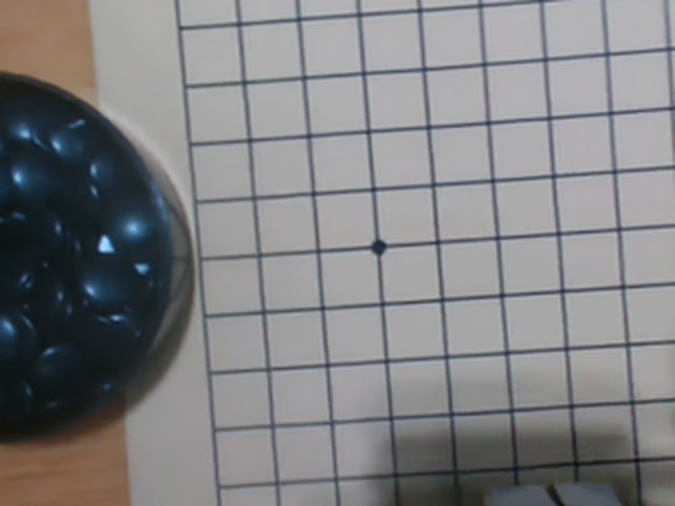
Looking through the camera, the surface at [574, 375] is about 0.386 m away.
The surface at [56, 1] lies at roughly 0.402 m from the camera.
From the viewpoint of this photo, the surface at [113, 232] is 0.358 m away.
